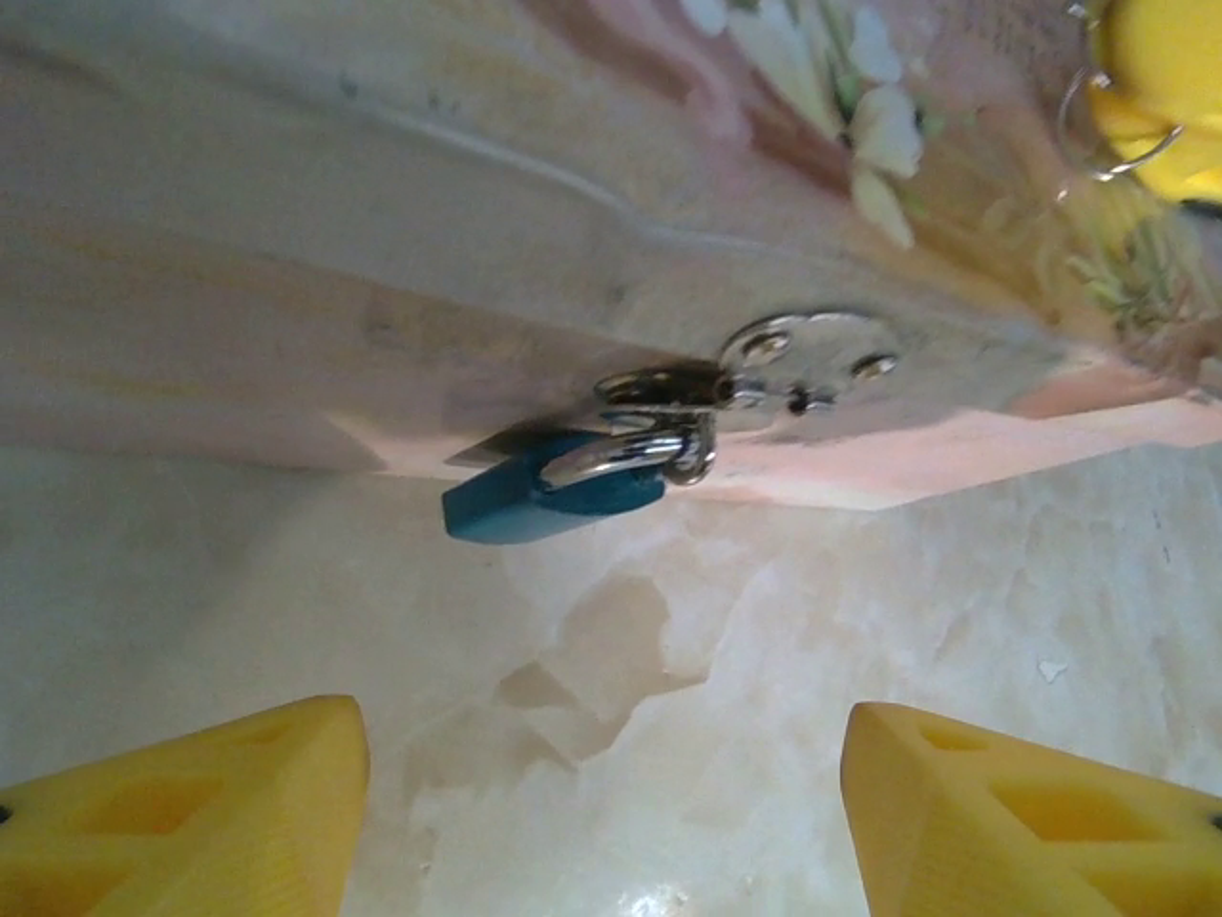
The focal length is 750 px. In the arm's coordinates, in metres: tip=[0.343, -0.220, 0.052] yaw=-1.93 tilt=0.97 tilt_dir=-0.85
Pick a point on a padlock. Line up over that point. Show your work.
Padlock: pixel (548, 497)
Spot straight below the gripper: (473, 740)
Error right in the image ≈ -0.008 m (measured parallel to the ground, though from here the point appears right of the landing spot)
Error up in the image ≈ 0.030 m
Image right, in the arm's axes = (cos(yaw), sin(yaw)) = (cos(-1.93), sin(-1.93)) = (-0.352, -0.936)
Image up, in the arm's axes = (-sin(yaw), cos(yaw)) = (0.936, -0.352)
Move = error right × image right + error up × image up = -0.008 × (-0.352, -0.936) + 0.030 × (0.936, -0.352) = (0.031, -0.003) m
Goal = tip + move = (0.343, -0.220) + (0.031, -0.003) = (0.374, -0.223) m
Length of the move = √(0.031² + (-0.003)²) = 0.031 m
Lined up before moving (within 0.02 m)? 0.031 ≥ 0.02, so no
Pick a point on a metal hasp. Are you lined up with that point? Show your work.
Metal hasp: pixel (802, 356)
Spot straight below the gripper: (473, 740)
Error right in the image ≈ -0.003 m
Error up in the image ≈ 0.035 m
Image right, in the arm's axes = (cos(yaw), sin(yaw)) = (cos(-1.93), sin(-1.93)) = (-0.352, -0.936)
Image up, in the arm's axes = (-sin(yaw), cos(yaw)) = (0.936, -0.352)
Move = error right × image right + error up × image up = -0.003 × (-0.352, -0.936) + 0.035 × (0.936, -0.352) = (0.034, -0.010) m
Goal = tip + move = (0.343, -0.220) + (0.034, -0.010) = (0.377, -0.230) m
Length of the move = √(0.034² + (-0.010)²) = 0.035 m
Lined up (within 0.02 m)? 0.035 ≥ 0.02, so no
